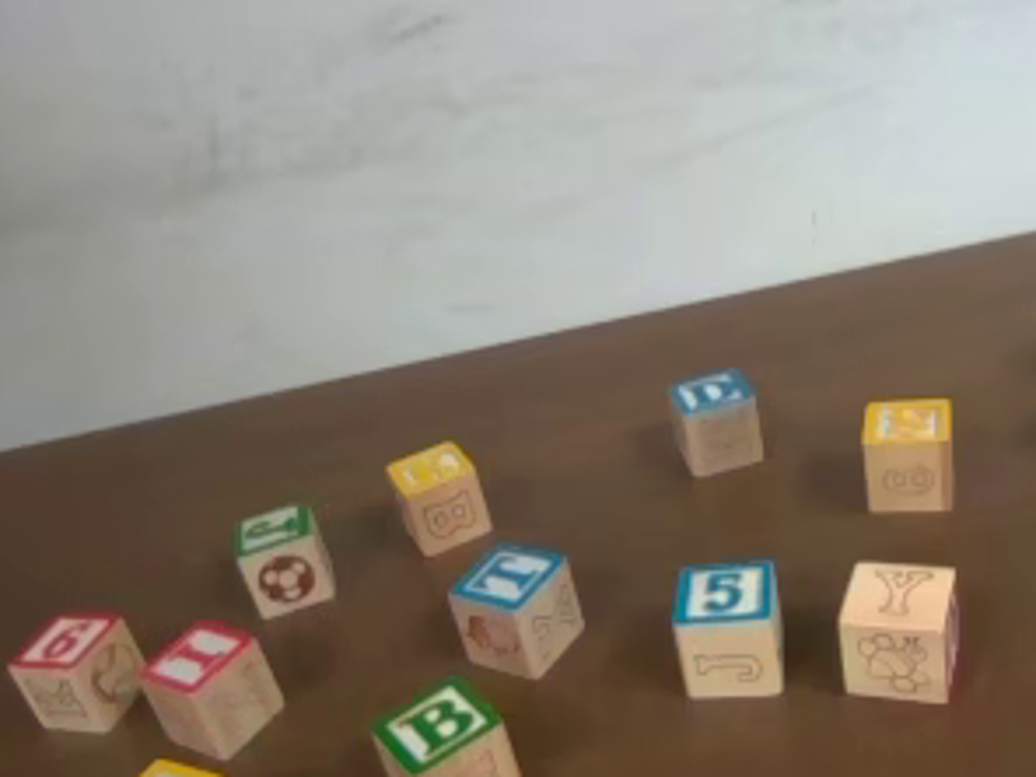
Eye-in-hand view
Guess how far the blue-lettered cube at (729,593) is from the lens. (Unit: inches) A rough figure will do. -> 14
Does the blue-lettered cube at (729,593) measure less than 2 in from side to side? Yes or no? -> yes
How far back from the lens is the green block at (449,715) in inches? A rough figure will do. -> 13
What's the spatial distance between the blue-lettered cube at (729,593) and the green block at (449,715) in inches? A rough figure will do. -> 4
